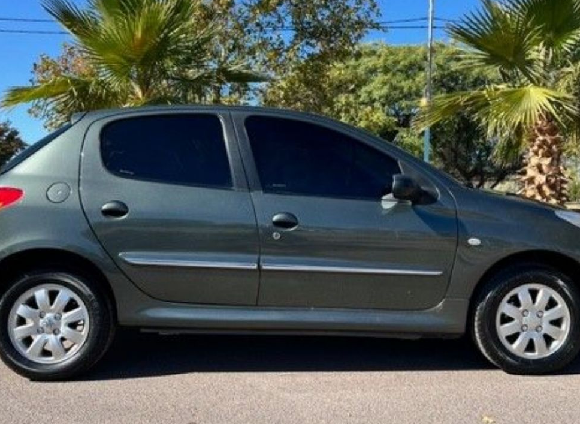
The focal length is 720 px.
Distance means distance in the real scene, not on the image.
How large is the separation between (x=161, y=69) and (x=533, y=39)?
4441 mm

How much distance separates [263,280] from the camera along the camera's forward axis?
185 inches

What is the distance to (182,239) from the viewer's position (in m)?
4.70

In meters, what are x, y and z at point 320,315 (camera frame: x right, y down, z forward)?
(0.20, 0.67, 4.72)

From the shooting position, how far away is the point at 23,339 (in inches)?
185

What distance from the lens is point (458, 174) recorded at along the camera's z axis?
38.8 metres

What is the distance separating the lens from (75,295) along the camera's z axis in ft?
15.4

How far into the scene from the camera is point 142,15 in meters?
8.03

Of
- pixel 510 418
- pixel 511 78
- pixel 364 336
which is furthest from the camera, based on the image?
pixel 511 78

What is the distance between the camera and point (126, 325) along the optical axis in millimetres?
4761

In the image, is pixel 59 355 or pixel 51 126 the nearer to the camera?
pixel 59 355

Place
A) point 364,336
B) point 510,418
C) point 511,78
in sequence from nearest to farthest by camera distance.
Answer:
1. point 510,418
2. point 364,336
3. point 511,78

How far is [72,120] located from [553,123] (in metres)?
6.51

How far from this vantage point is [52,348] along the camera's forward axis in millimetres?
4691

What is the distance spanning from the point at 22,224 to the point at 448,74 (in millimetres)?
31569

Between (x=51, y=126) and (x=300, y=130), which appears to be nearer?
(x=300, y=130)

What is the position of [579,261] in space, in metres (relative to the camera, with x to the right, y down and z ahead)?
(1.93, 0.33, 4.77)

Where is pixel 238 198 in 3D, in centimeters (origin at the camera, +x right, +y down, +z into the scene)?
(-33, -9, 474)

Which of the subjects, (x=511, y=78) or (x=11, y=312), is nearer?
(x=11, y=312)

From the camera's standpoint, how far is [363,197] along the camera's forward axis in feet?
15.7

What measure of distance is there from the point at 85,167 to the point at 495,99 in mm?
5488

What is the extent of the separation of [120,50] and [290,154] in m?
3.99

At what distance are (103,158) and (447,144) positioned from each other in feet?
113
